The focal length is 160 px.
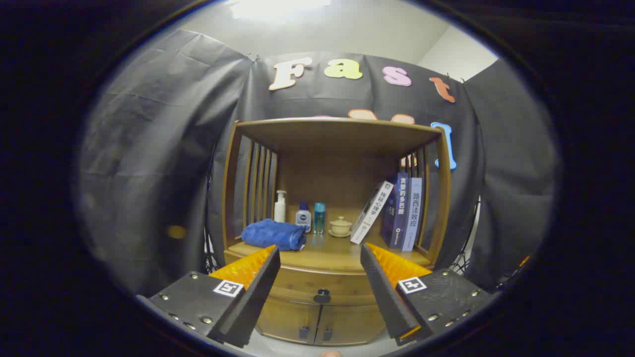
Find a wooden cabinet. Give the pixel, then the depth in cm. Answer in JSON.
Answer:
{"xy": [232, 178], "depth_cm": 38.2}

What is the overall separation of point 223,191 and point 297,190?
35.9cm

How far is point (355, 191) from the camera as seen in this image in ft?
2.141

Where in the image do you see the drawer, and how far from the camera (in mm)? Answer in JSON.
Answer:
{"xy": [297, 283], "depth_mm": 307}

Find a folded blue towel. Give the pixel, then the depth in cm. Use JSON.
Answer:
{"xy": [274, 234], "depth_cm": 40.4}

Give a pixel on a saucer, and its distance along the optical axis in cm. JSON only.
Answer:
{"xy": [344, 235], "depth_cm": 54.3}

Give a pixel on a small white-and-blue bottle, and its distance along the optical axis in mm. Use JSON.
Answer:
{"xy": [303, 216], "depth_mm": 604}

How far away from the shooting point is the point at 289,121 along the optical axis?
1.141 feet

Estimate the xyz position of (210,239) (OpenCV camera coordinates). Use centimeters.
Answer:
(-57.8, 32.6, 65.5)

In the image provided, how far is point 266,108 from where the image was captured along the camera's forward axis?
2.538 ft

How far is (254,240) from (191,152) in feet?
1.860

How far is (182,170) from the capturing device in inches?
20.69

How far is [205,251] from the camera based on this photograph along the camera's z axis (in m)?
0.619

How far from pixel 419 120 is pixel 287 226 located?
33.17 inches

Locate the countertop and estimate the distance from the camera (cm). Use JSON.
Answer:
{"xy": [337, 255], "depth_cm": 39.3}

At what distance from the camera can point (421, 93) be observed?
0.682 m

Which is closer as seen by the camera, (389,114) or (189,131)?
(189,131)

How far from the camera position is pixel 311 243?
485mm

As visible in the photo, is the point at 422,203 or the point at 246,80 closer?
the point at 422,203

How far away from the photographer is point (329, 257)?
1.244 feet

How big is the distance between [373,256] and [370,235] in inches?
20.15

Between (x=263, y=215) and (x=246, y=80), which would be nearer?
(x=263, y=215)

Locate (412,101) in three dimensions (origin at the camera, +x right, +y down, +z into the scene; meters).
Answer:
(0.510, -0.534, 0.685)
